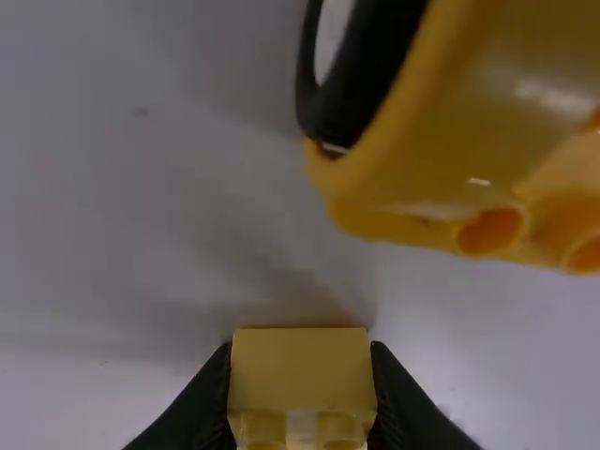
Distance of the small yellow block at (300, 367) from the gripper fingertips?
About 15 mm.
